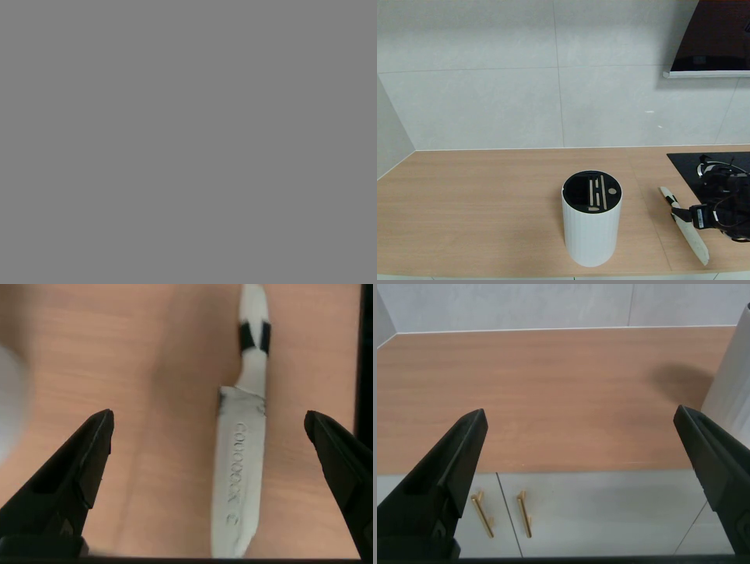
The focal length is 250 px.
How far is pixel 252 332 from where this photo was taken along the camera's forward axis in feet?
0.898

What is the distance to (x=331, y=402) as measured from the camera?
267 mm

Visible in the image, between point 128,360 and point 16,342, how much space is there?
0.142 meters

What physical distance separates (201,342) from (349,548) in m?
0.256

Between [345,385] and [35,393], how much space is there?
34.4 centimetres

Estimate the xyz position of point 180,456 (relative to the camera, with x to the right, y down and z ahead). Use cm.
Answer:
(-0.6, 3.3, 26.2)

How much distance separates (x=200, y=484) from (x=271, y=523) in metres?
0.075

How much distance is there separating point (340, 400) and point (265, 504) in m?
0.138

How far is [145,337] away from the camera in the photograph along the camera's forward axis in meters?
0.305

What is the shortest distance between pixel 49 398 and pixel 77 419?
1.74 inches

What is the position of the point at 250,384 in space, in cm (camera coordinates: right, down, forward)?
(6.6, -4.0, 26.1)

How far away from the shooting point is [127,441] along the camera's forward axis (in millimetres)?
269

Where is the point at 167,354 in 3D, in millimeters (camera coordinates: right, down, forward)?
(-22, -81, 296)

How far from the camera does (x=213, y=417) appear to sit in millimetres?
270

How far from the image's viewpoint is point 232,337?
29.8 centimetres

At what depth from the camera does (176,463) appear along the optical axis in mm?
260

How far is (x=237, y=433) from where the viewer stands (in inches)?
9.89

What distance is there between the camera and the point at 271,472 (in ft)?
0.821
